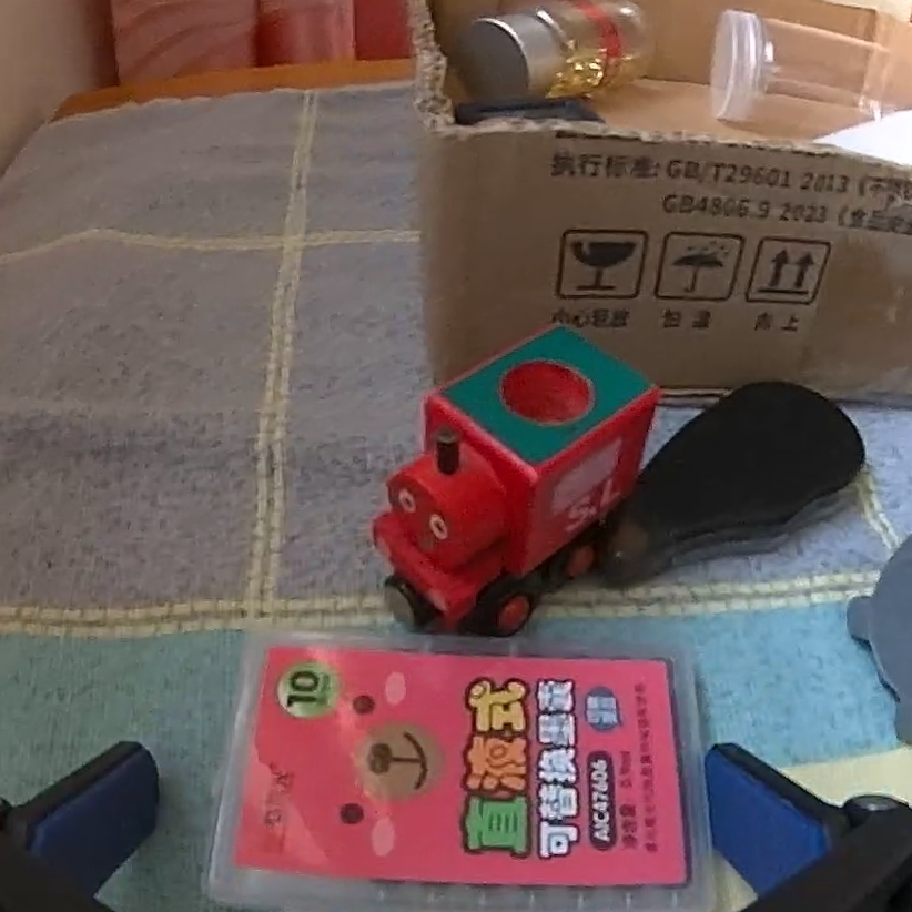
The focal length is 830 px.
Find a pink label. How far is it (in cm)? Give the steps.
Pixel: (392, 763)
Endpoints: (247, 758), (679, 777)
Size in pixels = √((679 - 247)² + (777 - 758)²) = 432 px
Real size ≈ 7.8 cm
Distance = focal length · real size / size in pixels = 830 · 7.8 / 432 = 15.0 cm
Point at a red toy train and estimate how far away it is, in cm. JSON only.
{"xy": [534, 444], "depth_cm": 13.9}
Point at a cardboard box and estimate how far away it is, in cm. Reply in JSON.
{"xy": [712, 253], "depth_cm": 17.7}
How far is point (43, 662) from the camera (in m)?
0.16
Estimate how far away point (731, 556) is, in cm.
18.4
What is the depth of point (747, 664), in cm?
16.7
